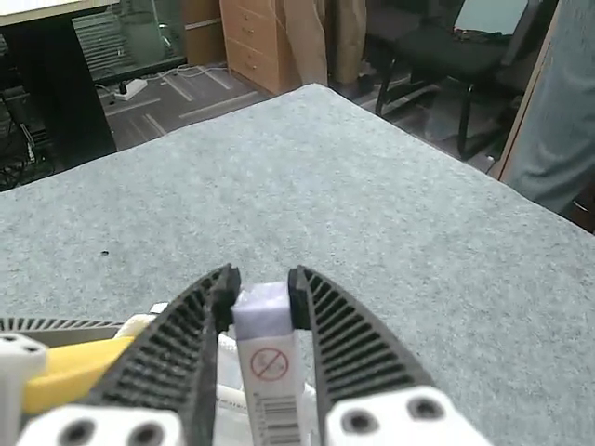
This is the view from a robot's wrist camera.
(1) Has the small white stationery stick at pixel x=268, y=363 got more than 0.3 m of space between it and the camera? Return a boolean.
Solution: false
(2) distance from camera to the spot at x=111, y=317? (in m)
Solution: 0.389 m
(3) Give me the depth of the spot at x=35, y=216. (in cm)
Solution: 49.4 cm
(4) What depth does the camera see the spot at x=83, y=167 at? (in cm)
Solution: 56.0 cm
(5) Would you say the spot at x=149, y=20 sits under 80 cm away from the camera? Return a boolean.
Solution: false
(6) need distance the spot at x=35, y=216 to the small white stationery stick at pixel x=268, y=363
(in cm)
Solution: 47.3 cm
